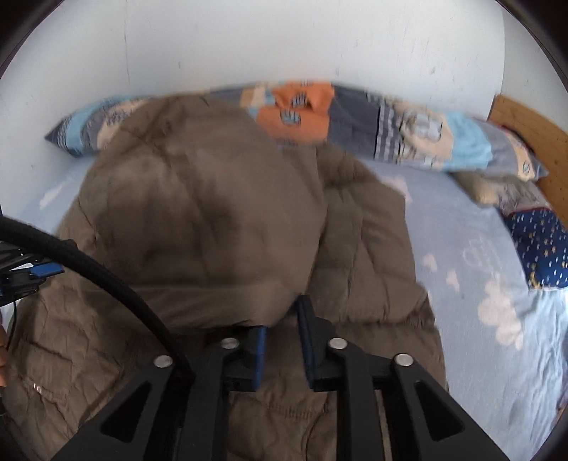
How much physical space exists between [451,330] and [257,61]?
3.445 ft

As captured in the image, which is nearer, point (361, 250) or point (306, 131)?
point (361, 250)

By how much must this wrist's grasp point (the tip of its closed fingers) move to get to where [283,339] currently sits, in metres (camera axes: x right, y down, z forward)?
(0.001, 0.034, 0.022)

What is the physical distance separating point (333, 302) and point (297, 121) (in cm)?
44.1

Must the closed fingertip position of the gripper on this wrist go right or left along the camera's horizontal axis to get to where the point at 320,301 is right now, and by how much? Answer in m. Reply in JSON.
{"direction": "right", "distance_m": 0.027}

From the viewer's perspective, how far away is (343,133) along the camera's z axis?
1.475ft

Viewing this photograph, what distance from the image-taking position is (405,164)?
1.516ft

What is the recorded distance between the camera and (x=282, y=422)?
112mm

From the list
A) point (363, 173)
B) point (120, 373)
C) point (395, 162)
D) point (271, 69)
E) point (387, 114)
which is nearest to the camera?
point (120, 373)

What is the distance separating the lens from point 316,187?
7.67 inches

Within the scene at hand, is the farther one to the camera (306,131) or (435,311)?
(306,131)

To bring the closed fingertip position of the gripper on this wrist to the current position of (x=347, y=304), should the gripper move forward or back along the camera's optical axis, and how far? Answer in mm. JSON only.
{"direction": "forward", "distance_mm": 27}

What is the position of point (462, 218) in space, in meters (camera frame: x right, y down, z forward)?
(0.382, -0.053, 0.339)

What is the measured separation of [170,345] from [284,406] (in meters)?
0.113

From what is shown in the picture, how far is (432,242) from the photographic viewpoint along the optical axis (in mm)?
288

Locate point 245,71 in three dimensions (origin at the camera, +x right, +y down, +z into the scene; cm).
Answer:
(-15.4, -74.8, 71.8)

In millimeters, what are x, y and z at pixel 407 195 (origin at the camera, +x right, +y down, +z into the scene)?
(256, -97, 380)

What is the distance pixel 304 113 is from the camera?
44.5 centimetres

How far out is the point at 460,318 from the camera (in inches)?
7.69

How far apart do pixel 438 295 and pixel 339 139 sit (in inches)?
15.62

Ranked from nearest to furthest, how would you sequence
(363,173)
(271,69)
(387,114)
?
(363,173) → (387,114) → (271,69)

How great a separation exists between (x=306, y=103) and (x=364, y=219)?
15.10 inches

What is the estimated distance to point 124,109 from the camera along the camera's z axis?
0.478 metres

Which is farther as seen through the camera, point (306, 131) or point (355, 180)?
point (306, 131)

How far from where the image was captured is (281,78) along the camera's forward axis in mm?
729

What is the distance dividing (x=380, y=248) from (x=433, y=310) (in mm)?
120

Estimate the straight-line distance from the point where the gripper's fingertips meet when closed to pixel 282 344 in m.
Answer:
0.042
